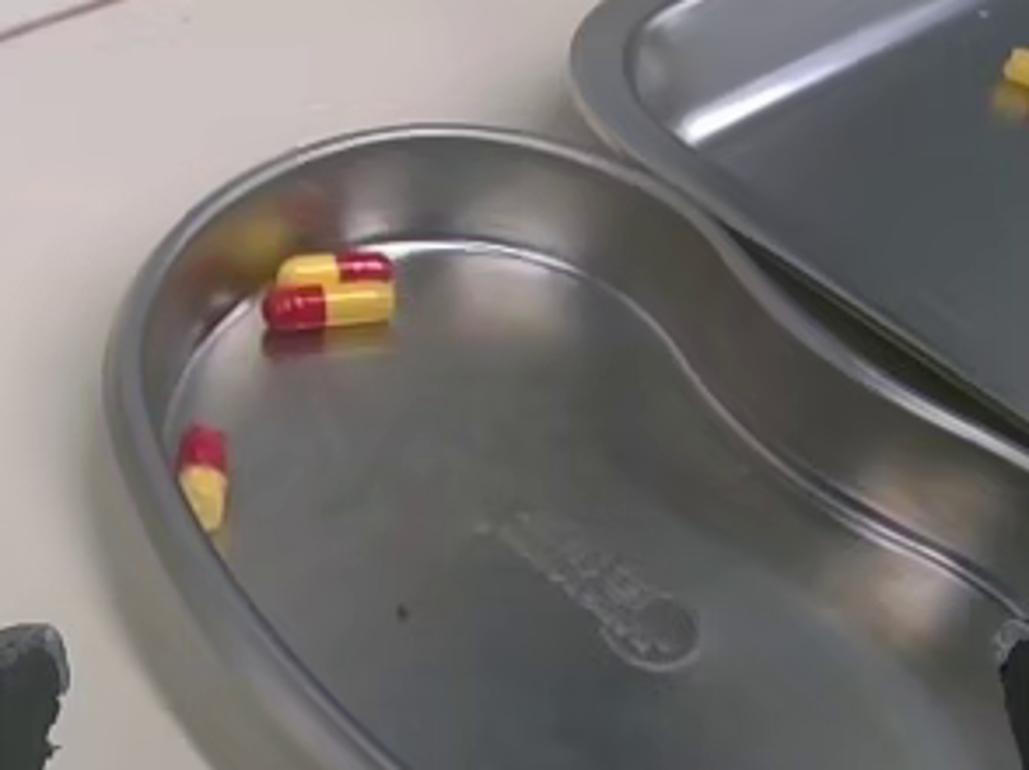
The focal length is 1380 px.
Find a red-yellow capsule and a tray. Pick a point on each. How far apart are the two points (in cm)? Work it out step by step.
Red-yellow capsule: at (358, 299), depth ≈ 24.1 cm
Tray: at (593, 526), depth ≈ 21.7 cm
Offset across the image ≈ 5.5 cm
Depth offset = 24.1 − 21.7 = 2.4 cm
Total distance = √(offset across the image² + depth offset²) = √(5.5² + 2.4²) = 6.0 cm
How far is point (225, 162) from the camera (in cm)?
26.5
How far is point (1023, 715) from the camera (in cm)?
9.6
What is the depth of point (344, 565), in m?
0.207
